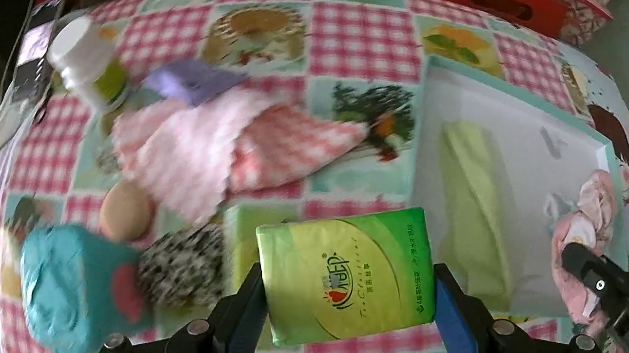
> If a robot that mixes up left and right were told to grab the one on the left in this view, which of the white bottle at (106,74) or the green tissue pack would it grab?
the green tissue pack
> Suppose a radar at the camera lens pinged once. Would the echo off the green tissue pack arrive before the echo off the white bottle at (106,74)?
yes
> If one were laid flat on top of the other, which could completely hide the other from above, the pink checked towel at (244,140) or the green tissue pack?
the pink checked towel
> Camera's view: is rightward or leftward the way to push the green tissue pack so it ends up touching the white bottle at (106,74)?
leftward
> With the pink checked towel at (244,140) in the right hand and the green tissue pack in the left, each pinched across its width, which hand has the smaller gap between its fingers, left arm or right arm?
left arm
